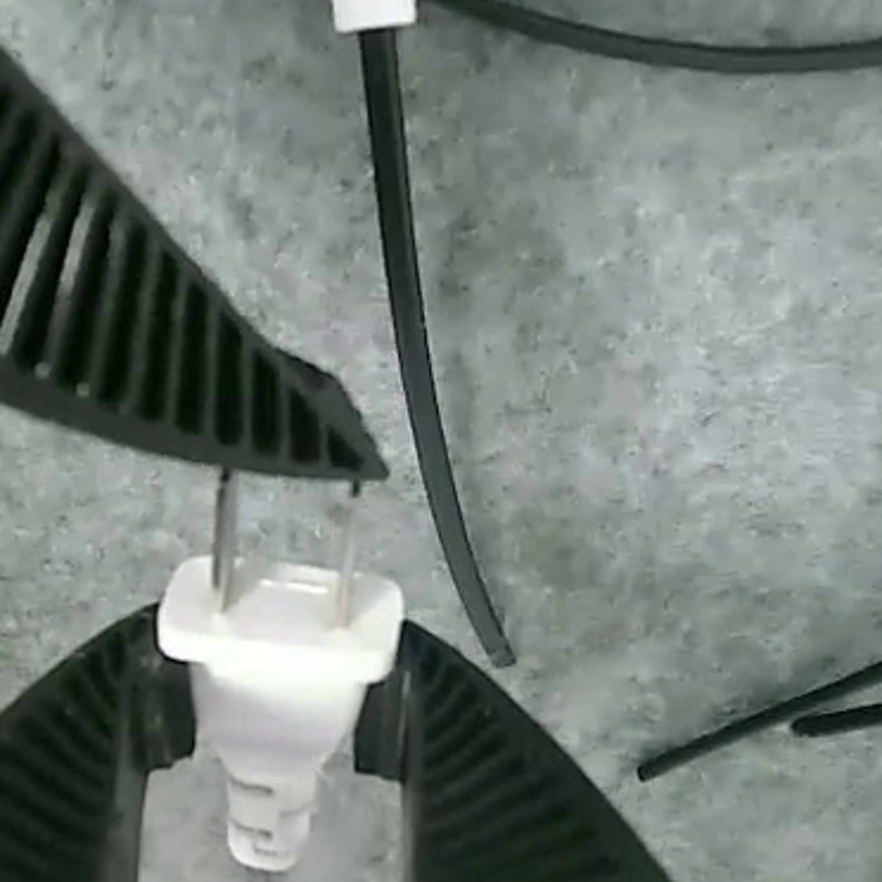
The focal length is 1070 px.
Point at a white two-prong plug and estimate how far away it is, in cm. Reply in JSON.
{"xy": [285, 643], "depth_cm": 11.5}
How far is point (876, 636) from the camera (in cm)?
20.6
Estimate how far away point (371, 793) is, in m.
0.24
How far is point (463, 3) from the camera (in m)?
0.16
